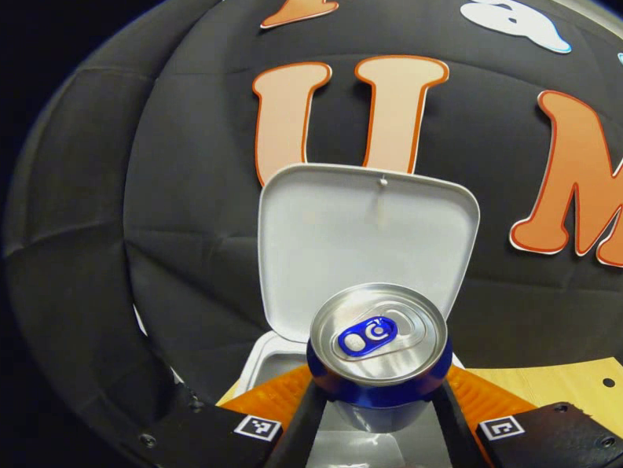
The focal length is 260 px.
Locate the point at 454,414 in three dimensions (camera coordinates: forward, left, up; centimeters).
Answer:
(6.1, -4.9, -8.1)

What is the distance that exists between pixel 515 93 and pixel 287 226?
0.394 metres

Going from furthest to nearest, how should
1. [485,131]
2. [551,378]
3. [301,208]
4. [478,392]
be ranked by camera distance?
[551,378] > [485,131] > [301,208] > [478,392]

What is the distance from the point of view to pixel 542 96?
0.202 m

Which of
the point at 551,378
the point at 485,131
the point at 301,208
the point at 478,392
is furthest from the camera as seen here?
the point at 551,378

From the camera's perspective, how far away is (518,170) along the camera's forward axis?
0.875ft

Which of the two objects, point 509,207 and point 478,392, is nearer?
point 478,392

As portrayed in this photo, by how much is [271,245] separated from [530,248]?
1.285 feet

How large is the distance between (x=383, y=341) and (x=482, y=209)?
1.084ft

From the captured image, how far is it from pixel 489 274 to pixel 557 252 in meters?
0.141

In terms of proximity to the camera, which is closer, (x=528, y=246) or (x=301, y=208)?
(x=301, y=208)

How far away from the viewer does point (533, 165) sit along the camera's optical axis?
0.832 ft

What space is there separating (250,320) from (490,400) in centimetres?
53.6

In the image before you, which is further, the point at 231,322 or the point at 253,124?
the point at 231,322

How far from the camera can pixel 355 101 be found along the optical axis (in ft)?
1.059

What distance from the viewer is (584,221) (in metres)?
0.227

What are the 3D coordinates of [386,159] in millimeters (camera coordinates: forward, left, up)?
(332, -102, 122)

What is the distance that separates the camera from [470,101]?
0.264m

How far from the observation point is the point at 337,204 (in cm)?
21.6

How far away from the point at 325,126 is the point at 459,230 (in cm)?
26.1

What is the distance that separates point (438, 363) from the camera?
8.1 centimetres

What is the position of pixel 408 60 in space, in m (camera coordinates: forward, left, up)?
(0.267, -0.117, 0.294)

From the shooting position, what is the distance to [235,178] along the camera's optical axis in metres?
0.428
